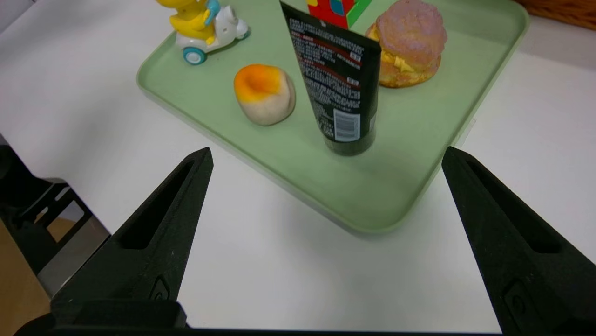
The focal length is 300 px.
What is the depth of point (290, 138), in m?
0.299
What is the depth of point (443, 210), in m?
0.235
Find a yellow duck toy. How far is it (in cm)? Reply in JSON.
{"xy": [191, 21], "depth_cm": 33.8}
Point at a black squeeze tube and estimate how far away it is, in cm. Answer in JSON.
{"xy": [338, 55], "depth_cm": 18.4}
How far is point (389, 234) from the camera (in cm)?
23.8
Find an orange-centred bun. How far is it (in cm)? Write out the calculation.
Location: (263, 87)
Opposite edges: (251, 64), (279, 121)
Apparent size = sqrt((279 - 251)**2 + (121 - 64)**2) = 64 px
Real size ~ 6.2 cm
Distance from the camera = focal length * real size / apparent size = 300 * 6.2 / 64 = 29.1 cm
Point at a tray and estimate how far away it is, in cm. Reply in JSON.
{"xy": [365, 188], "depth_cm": 25.9}
